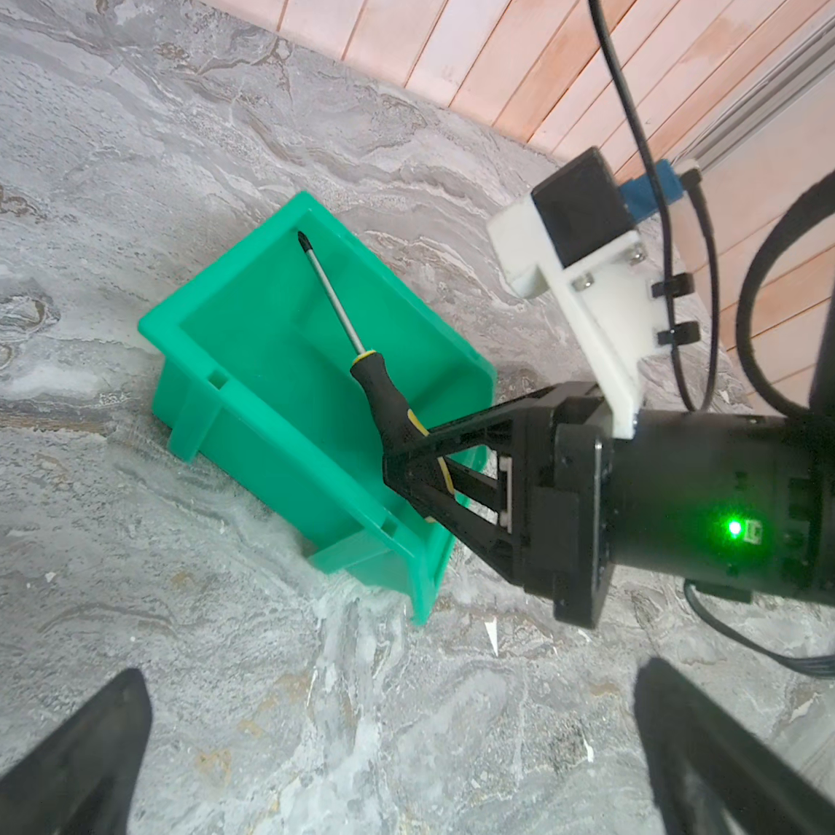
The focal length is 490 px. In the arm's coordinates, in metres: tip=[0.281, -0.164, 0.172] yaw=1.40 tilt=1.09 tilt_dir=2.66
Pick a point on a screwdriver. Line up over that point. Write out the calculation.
Screwdriver: at (393, 417)
Going straight down, the gripper lands at: (214, 700)
Offset right in the picture ≈ 0.042 m
Offset up in the picture ≈ 0.101 m
Picture right, in the arm's axes = (cos(yaw), sin(yaw)) = (cos(1.40), sin(1.40)) = (0.170, 0.985)
Picture up, in the arm's axes = (-sin(yaw), cos(yaw)) = (-0.985, 0.170)
Move = offset right · picture right + offset up · picture up = 0.042 · (0.170, 0.985) + 0.101 · (-0.985, 0.170) = (-0.092, 0.059) m
New position = tip + move = (0.281, -0.164) + (-0.092, 0.059) = (0.189, -0.105) m
Length of the move = √((-0.092)² + 0.059²) = 0.109 m
Lined up before the move (within 0.02 m)? 0.109 ≥ 0.02, so no
